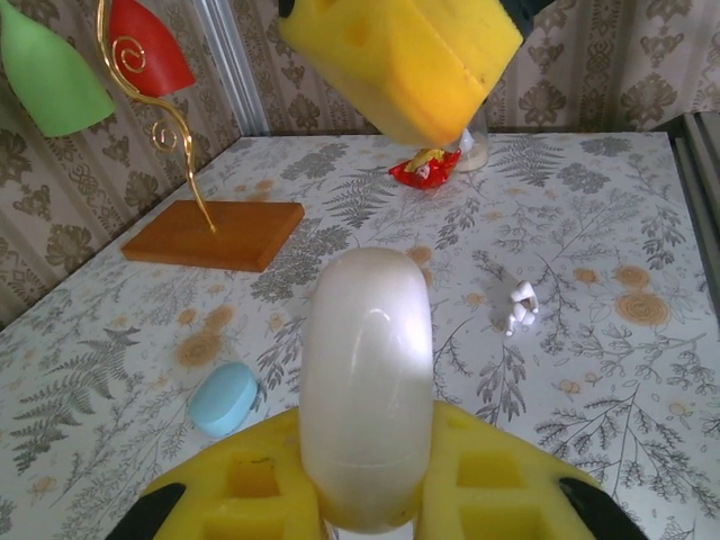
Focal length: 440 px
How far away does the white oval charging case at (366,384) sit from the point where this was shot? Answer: Maybe 6.0 centimeters.
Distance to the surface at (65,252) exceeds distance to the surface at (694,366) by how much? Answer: 26.2 centimeters, approximately.
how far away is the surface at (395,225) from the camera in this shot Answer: Somewhere near 52.7 centimeters.
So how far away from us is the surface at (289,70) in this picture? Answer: Maybe 79.0 centimeters.
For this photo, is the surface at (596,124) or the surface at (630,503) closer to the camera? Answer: Looks like the surface at (630,503).
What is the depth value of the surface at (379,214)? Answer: Roughly 55.0 centimeters.
